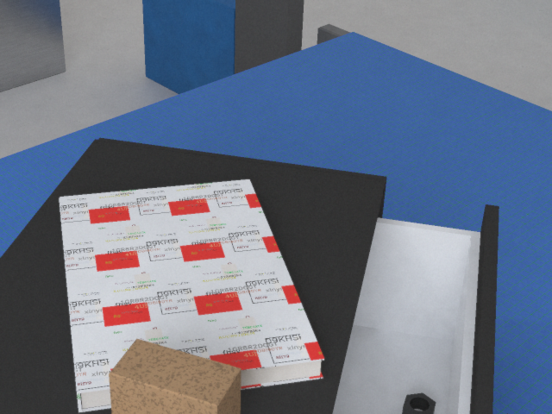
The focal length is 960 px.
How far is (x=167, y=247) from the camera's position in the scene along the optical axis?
0.72 meters

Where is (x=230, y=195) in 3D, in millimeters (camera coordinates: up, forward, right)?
(10, 788, -37)

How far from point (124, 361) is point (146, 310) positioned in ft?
0.35

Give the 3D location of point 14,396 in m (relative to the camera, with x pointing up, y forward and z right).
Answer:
(-0.120, 0.607, -0.166)

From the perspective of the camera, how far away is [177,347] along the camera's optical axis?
2.056 feet

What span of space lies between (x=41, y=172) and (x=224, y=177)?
1.316ft

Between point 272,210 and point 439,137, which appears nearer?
point 272,210

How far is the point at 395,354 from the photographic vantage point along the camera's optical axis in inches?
35.08

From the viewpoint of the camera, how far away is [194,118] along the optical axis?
4.264 ft

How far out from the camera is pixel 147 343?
568mm

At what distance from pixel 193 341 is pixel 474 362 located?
20.3 cm

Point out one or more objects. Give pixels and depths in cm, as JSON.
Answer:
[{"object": "book", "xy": [181, 285], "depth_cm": 68.3}]

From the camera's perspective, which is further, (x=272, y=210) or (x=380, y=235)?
(x=380, y=235)

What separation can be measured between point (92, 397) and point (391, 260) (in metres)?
0.36

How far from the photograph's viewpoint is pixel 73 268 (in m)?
0.69

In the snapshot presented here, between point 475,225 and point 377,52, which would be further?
point 377,52

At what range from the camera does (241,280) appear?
69.0 centimetres

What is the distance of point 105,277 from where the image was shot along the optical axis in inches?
27.08
